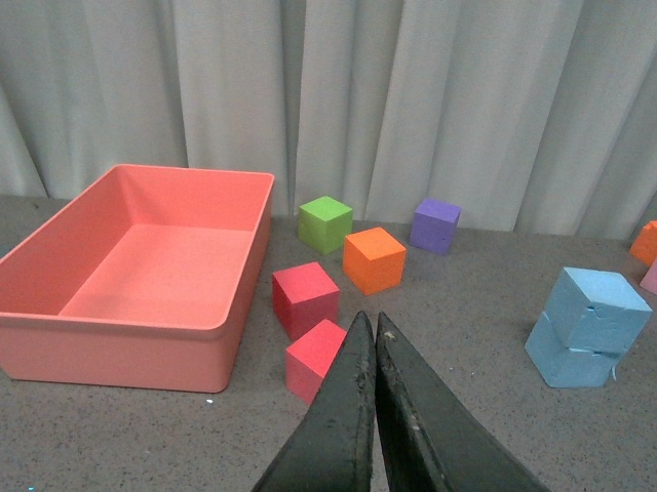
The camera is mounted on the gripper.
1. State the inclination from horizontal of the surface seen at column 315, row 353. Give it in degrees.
1
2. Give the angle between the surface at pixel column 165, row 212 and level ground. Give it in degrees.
88
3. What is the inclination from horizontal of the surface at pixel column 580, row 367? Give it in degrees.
86
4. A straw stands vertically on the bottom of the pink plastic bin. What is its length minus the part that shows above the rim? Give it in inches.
3.9
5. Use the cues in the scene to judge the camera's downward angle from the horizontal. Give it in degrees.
32
